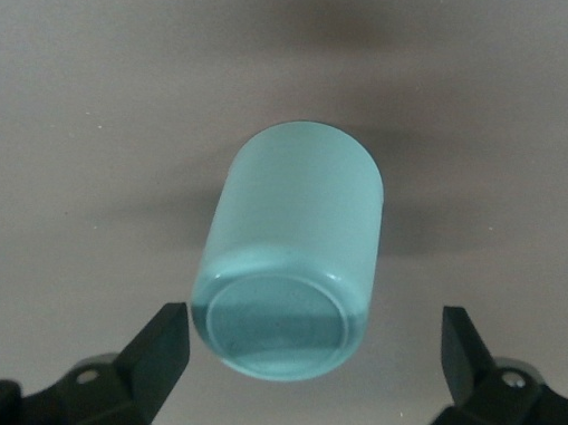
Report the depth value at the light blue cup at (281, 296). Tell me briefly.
I'd say 12.8 cm.
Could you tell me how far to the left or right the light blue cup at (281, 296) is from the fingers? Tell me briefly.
I'd say 0.9 cm left.
